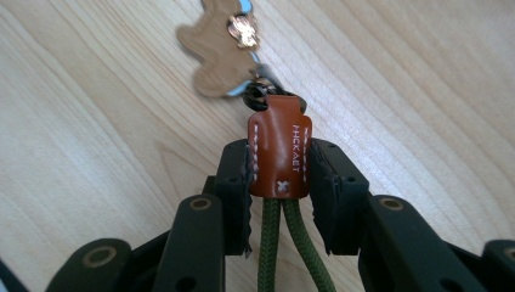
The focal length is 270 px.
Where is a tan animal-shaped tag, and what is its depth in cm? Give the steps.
Location: (224, 74)
Endpoints: (191, 50), (256, 44)
Size in pixels = √((256 − 191)² + (50 − 44)²) = 65 px
Physical size ≈ 3.3 cm
Distance = focal length × physical size / size in pixels = 270 × 3.3 / 65 = 13.7 cm
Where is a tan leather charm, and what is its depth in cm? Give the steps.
Location: (279, 125)
Endpoints: (279, 95), (279, 197)
Size in pixels = 197 − 95 = 102 px
Physical size ≈ 3.7 cm
Distance = focal length × physical size / size in pixels = 270 × 3.7 / 102 = 9.8 cm
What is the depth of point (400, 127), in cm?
13.6
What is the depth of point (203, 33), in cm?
13.6
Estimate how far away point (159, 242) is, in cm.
6.6
